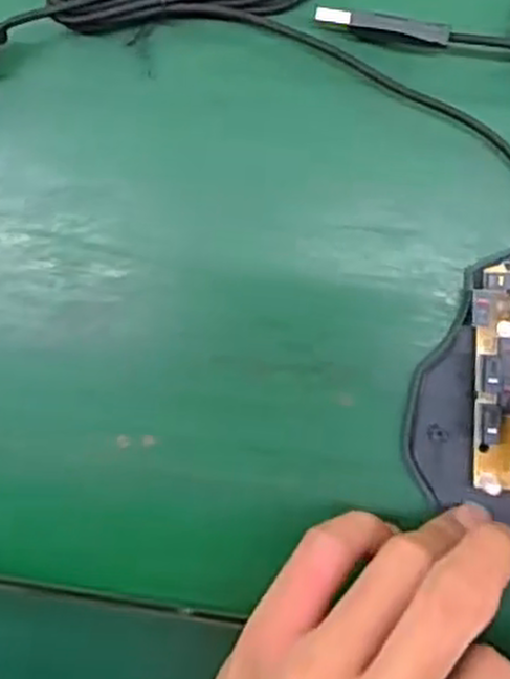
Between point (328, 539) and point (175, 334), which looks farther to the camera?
point (175, 334)

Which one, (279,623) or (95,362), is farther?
(95,362)

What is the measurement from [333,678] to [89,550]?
11.1 cm

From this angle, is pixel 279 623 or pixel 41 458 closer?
pixel 279 623

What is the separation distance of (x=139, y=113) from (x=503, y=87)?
135 mm

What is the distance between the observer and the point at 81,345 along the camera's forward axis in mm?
302

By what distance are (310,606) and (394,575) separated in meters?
0.028

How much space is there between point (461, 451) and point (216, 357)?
9.5cm

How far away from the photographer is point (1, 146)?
30.3 centimetres

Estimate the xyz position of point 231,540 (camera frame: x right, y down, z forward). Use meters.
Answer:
(-0.009, 0.073, 0.305)

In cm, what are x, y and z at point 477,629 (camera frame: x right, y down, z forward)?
(6.1, 7.9, 23.1)

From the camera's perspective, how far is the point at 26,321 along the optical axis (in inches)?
11.81

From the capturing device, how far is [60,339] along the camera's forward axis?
0.989 ft

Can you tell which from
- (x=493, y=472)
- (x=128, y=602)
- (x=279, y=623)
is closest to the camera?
(x=279, y=623)

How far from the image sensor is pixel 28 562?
0.310 meters

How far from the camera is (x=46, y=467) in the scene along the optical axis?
0.996ft

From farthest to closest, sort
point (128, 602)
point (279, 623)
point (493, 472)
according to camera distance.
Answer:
point (128, 602) → point (493, 472) → point (279, 623)

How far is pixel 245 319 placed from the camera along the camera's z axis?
0.305 metres

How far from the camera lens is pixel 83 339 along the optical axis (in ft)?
0.992

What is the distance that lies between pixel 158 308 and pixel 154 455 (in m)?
0.055

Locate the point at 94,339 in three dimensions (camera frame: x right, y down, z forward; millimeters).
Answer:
(-60, 0, 303)

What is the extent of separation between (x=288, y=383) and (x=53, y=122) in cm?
13.3

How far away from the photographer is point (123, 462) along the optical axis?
305mm
